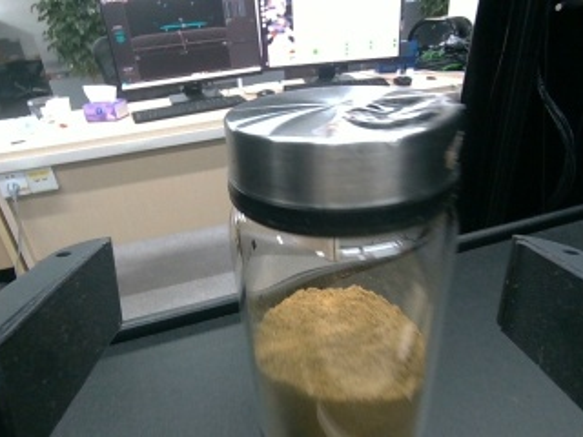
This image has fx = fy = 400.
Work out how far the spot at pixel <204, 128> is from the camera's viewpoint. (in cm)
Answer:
138.0 cm
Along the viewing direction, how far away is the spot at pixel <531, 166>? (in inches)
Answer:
47.5 in
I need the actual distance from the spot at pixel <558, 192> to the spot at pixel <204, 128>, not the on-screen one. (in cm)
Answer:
112.7 cm
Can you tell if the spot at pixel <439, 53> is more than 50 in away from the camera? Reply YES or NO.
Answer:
YES
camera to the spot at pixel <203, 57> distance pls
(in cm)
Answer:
168.6 cm
